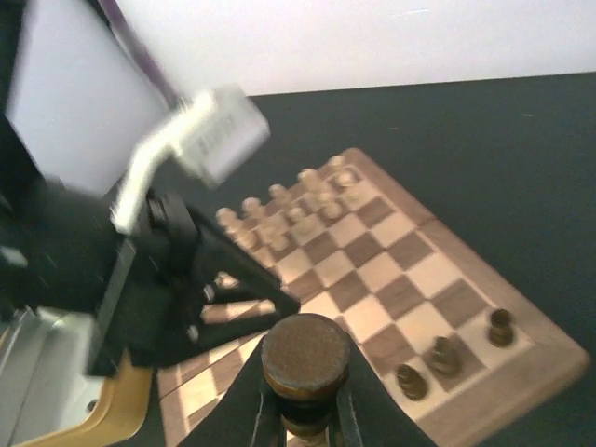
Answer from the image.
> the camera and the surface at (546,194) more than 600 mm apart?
Nope
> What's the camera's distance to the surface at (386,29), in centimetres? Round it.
That's 47 cm.
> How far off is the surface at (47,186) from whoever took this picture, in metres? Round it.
The camera is 0.16 m from the surface at (47,186).
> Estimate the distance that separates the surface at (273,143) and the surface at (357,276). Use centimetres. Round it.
Estimated: 29 cm.
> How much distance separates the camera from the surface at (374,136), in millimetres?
449 mm from the camera.
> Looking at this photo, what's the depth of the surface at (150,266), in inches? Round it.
Maybe 5 in.
